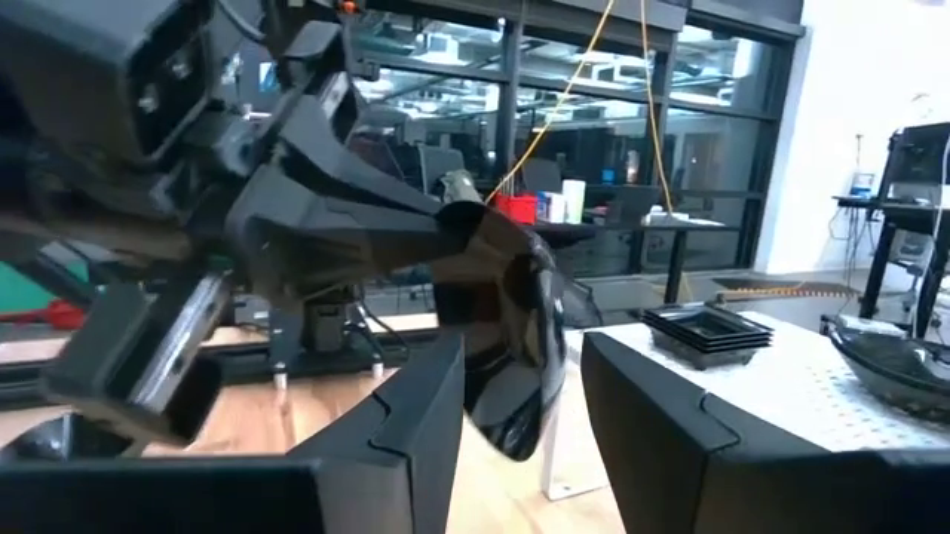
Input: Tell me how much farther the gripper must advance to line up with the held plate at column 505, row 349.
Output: 2.1 in.
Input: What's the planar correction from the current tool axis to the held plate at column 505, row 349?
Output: Left by 0.1 in, down by 1.2 in.
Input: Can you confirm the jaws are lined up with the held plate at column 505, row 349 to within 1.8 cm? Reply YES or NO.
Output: NO.
